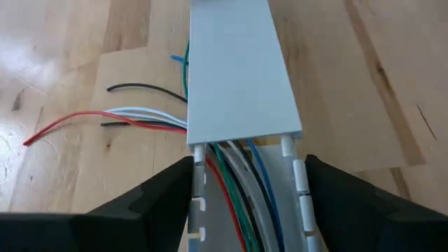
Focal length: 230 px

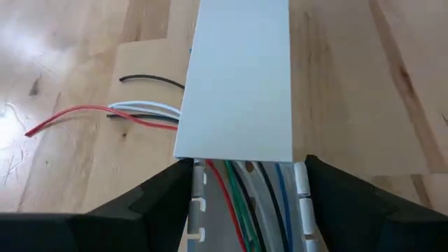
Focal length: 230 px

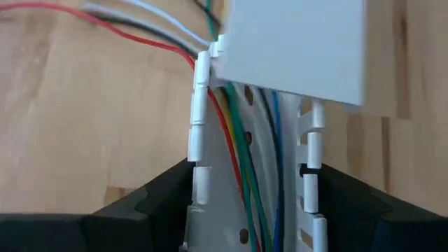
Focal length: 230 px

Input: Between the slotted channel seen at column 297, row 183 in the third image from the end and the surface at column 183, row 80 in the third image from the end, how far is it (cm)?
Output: 11.8 cm
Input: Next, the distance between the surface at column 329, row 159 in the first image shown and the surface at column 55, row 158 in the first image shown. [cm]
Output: 18.8 cm
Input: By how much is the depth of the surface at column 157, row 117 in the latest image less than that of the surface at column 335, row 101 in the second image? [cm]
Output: 2.6 cm
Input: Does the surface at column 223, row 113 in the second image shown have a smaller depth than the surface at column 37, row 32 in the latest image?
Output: Yes
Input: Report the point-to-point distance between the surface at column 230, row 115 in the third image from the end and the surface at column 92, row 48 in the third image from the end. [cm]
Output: 17.1 cm
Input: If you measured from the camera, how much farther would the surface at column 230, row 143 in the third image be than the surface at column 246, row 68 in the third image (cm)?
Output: 3.2 cm
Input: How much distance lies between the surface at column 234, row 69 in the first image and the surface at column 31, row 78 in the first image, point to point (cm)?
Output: 19.6 cm
